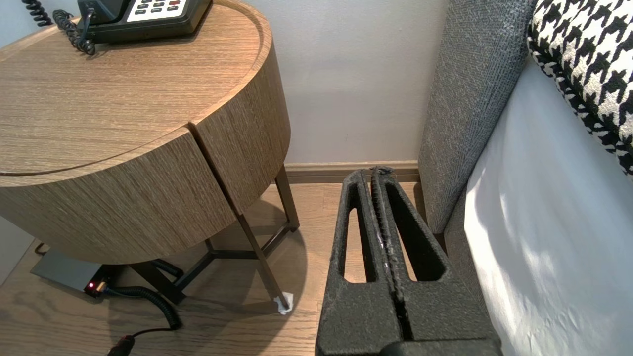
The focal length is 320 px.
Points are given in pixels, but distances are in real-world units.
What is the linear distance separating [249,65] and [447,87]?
0.307 m

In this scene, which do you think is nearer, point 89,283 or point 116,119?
point 116,119

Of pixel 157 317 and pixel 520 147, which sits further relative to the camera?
pixel 157 317

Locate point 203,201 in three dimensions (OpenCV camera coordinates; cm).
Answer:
(-12.8, 2.5, 35.3)

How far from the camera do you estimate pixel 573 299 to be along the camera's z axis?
0.285 metres

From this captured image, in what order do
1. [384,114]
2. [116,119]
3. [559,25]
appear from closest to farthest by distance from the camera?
1. [559,25]
2. [116,119]
3. [384,114]

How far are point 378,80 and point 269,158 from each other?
37.2 centimetres

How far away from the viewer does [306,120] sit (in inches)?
30.84

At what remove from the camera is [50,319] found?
2.502 feet

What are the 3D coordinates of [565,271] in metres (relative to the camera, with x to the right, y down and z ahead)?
(0.223, 0.084, 0.288)

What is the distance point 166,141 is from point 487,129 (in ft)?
1.133

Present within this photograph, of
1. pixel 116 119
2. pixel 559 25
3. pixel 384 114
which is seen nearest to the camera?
pixel 559 25

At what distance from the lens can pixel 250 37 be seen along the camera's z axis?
1.196ft

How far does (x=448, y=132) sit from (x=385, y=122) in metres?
0.281

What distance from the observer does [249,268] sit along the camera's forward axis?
831 mm

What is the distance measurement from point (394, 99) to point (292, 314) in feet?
1.781

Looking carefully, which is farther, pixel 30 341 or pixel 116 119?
pixel 30 341

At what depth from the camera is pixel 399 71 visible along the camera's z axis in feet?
2.099

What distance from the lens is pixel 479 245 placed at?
0.462 meters

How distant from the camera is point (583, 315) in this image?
277 millimetres

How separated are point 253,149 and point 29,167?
20.1cm

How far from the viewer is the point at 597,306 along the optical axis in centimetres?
26.0

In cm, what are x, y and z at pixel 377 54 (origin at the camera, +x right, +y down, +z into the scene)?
(11.2, -24.1, 61.6)
